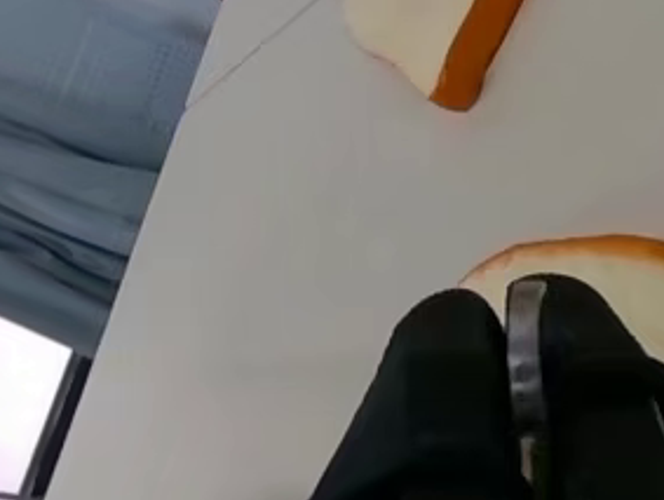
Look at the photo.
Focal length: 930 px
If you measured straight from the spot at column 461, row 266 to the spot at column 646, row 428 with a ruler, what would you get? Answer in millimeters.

159 mm

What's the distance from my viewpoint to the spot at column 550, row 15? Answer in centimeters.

Approximately 22.8 cm.

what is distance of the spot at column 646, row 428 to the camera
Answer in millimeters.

Close to 68 mm.

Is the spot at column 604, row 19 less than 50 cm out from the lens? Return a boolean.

true

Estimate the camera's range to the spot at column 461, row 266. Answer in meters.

The depth is 0.226 m.

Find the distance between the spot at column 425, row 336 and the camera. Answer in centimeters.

Its depth is about 8.0 cm.

